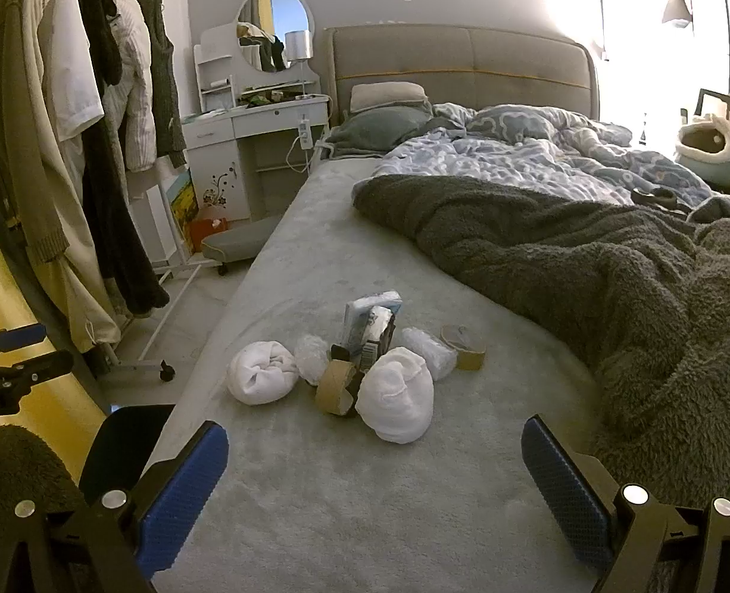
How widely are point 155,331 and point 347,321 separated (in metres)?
1.05

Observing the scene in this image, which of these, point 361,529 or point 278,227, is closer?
point 361,529

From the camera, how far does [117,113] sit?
843 millimetres

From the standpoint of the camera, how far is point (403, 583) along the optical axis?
0.18 m

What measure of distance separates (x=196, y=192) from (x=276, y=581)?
76.55 inches

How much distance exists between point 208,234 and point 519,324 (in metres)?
1.69

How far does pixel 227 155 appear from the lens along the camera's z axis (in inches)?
66.19

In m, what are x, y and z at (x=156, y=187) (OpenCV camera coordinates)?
(-0.919, -0.489, 1.381)

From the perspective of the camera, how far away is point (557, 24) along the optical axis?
149.4cm

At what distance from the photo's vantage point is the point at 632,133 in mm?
1321

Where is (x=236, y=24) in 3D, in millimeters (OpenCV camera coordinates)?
(-720, -1518, 1523)

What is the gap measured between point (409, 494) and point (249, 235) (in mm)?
1522

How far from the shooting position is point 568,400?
288mm

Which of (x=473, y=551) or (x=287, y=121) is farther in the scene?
(x=287, y=121)

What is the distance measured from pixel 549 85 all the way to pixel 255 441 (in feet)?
6.95

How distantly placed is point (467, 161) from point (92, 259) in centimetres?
105.5

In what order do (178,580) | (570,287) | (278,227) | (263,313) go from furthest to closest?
(278,227), (263,313), (570,287), (178,580)

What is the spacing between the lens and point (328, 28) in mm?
1560

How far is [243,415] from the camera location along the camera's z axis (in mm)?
319

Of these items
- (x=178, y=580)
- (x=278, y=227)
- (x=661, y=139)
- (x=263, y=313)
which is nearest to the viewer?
(x=178, y=580)

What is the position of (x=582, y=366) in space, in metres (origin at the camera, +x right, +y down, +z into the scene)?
(0.220, 0.069, 0.319)

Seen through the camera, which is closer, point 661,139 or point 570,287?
point 570,287

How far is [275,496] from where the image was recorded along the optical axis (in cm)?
24.3
